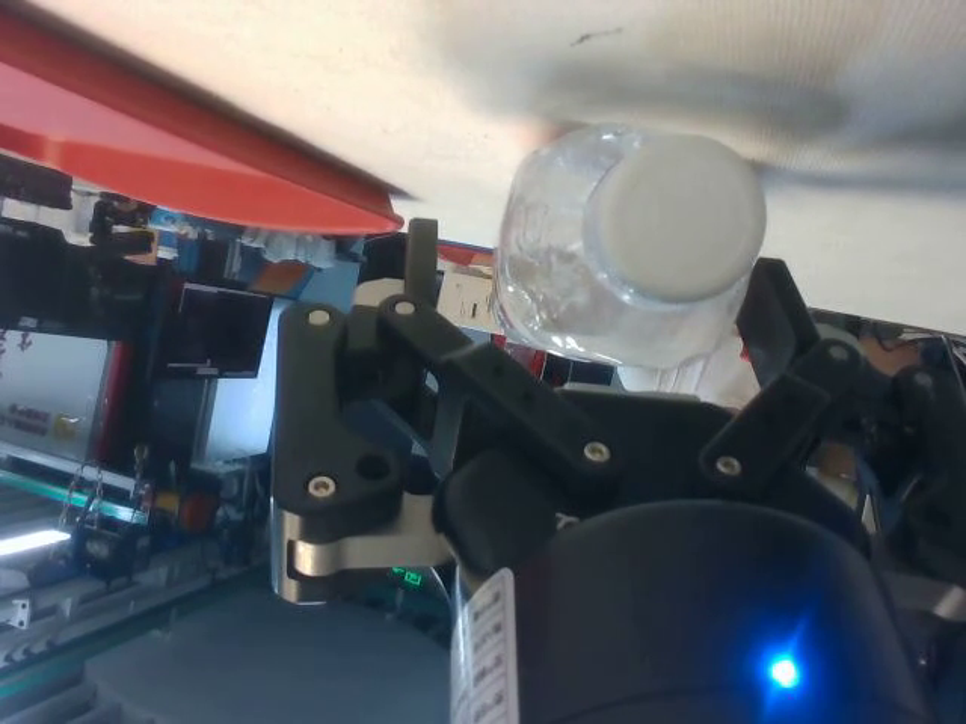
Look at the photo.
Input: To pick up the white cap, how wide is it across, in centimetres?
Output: 3
